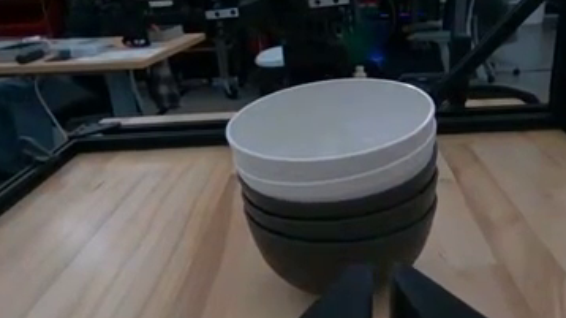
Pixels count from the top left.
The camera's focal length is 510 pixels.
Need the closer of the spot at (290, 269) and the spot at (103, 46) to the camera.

spot at (290, 269)

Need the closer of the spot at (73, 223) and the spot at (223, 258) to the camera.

spot at (223, 258)

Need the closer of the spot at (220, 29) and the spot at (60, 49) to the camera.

spot at (220, 29)

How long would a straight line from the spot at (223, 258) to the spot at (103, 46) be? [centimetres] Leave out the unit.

211.0

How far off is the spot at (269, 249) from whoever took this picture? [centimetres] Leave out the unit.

36.1

